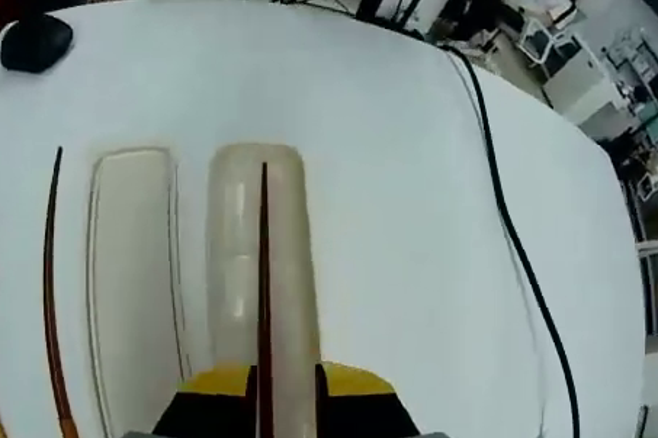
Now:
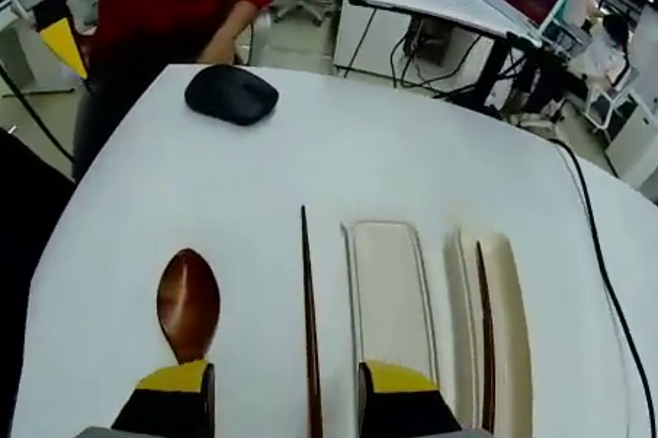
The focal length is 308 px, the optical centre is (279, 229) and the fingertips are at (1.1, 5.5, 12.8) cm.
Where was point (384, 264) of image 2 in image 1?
[126, 200]
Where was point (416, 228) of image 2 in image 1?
[176, 154]
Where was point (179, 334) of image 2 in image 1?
out of view
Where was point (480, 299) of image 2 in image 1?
[256, 234]
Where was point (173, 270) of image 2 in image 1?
out of view
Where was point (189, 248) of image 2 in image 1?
out of view
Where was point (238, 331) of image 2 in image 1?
[1, 287]
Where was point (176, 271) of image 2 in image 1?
out of view
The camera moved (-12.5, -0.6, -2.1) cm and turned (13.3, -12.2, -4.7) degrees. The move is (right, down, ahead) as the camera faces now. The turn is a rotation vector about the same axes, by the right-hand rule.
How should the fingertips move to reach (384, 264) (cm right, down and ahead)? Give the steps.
In image 1: (126, 200)
Lens distortion: too large to triangulate
Estimated depth ≈ 20.3 cm
Right of the camera ≈ 7.2 cm
Down from the camera ≈ 2.5 cm
Offset = (right, down, depth) - fingertips = (7.2, 2.5, 20.3) - (1.1, 5.5, 12.8) = (6.1, -3.0, 7.5) cm
Would closing now pinch that exact spot? no
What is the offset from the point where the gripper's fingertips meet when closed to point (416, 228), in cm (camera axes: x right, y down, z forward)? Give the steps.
In image 1: (176, 154)
Lens distortion: too large to triangulate
Estimated depth ≈ 22.1 cm
Right of the camera ≈ 10.5 cm
Down from the camera ≈ -0.1 cm
Offset = (right, down, depth) - fingertips = (10.5, -0.1, 22.1) - (1.1, 5.5, 12.8) = (9.4, -5.6, 9.3) cm
Would closing now pinch that exact spot? no
